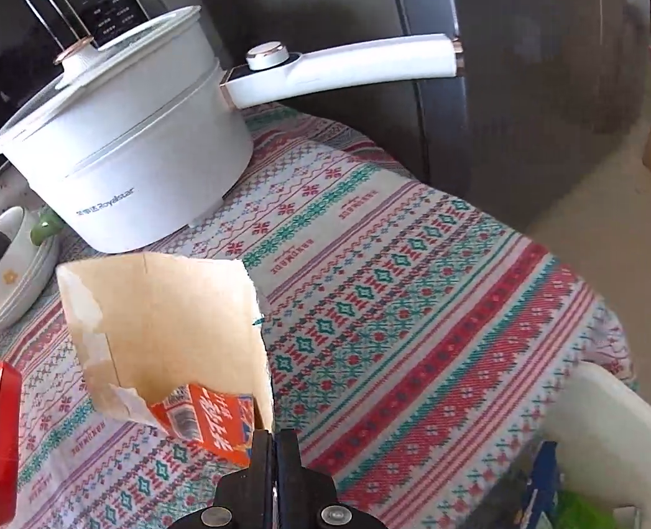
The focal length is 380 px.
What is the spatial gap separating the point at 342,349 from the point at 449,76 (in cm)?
25.1

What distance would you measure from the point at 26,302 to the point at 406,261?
395 mm

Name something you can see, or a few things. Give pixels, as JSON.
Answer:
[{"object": "white bin", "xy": [645, 453]}]

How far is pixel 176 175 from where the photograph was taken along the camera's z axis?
0.30 m

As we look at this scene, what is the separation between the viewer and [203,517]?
0.06 metres

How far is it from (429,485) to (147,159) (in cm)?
30.0

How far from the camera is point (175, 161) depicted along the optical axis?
296 millimetres

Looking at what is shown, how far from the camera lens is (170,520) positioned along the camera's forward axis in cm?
17.9

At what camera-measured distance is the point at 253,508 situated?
0.07 meters

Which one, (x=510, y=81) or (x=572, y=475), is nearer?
(x=572, y=475)

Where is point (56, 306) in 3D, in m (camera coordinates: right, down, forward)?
(-0.288, 0.033, 0.339)

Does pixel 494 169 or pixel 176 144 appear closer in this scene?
pixel 176 144

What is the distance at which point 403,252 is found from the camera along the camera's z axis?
0.27m

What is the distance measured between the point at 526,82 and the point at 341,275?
35.3 cm

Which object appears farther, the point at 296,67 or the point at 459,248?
the point at 296,67

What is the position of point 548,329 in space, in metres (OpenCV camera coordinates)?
(0.139, 0.033, 0.206)

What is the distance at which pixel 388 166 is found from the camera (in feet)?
1.66

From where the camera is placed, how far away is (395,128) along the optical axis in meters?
0.48
